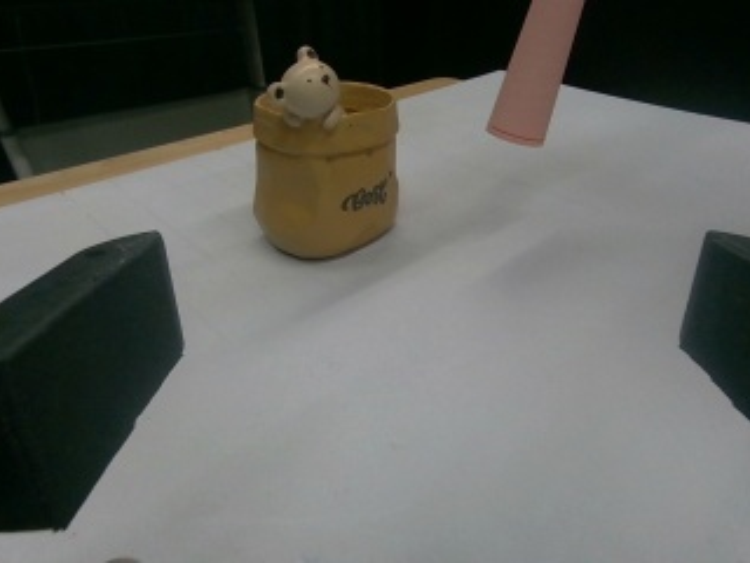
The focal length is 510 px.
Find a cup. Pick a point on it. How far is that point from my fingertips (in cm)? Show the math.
Where the fingertips would meet: pixel (428, 260), depth ≈ 10.8 cm
Cup: pixel (324, 177), depth ≈ 25.7 cm
Forward = object depth - fingertip depth = 25.7 - 10.8 = 14.9 cm
Right of the fingertips ≈ -4.6 cm
Down from the fingertips ≈ -4.9 cm
Straight-line distance = sqrt(forward^2 + right^2 + down^2) = sqrt(14.9^2 + (-4.6)^2 + (-4.9)^2) = 16.3 cm
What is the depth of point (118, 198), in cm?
34.8
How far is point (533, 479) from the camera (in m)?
0.172
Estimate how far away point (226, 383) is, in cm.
20.6
